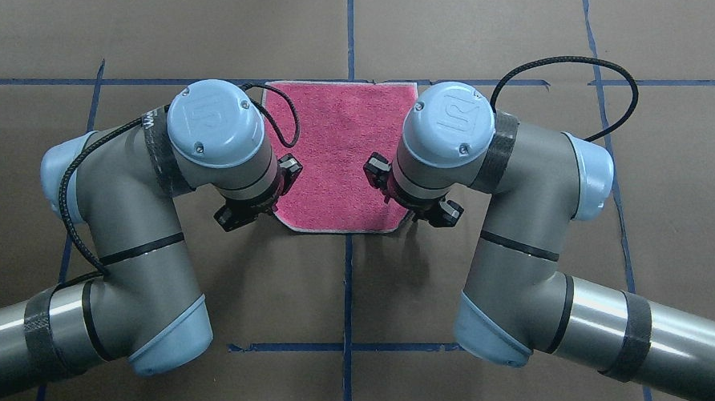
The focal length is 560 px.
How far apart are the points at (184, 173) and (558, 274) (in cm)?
35.3
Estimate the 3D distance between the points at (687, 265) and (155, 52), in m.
0.868
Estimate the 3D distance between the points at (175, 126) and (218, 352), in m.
0.407
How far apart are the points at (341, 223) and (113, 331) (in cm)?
38.4
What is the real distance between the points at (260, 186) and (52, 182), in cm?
19.3
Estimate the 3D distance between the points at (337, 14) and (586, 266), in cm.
55.3
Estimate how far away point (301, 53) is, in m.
0.918
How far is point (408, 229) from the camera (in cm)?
81.4
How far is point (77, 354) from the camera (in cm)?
47.3
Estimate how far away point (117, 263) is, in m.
0.482
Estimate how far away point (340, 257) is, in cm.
79.5
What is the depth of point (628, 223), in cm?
82.0
